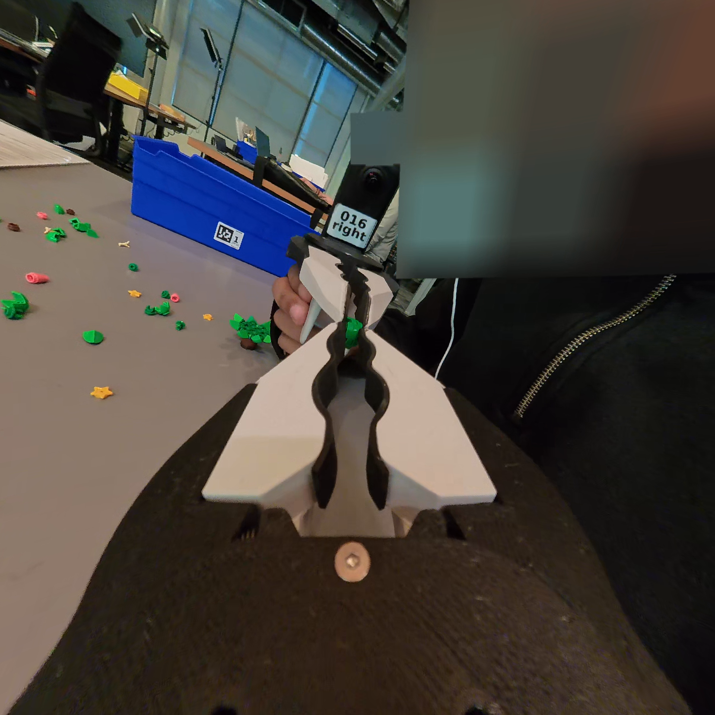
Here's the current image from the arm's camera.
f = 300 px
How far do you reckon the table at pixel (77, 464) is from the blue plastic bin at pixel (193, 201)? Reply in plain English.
roughly 43.3 cm
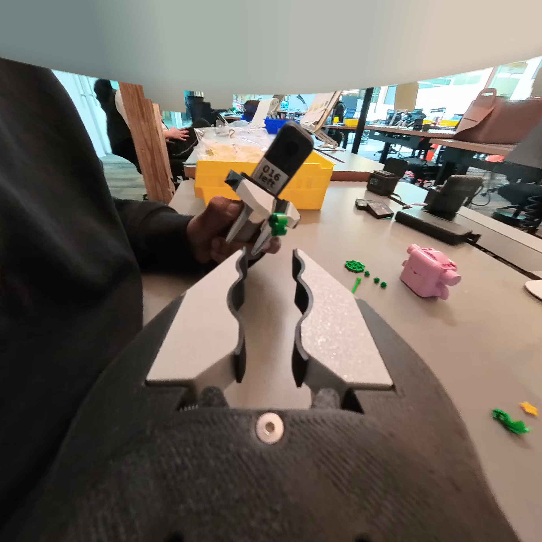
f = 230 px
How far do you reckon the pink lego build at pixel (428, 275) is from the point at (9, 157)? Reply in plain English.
roughly 40.1 cm
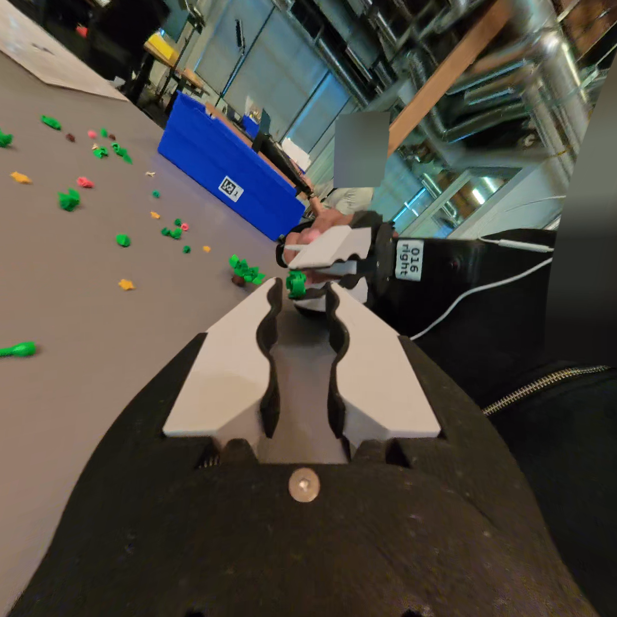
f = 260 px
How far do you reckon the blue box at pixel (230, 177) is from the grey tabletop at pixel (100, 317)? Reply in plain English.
roughly 41.9 cm
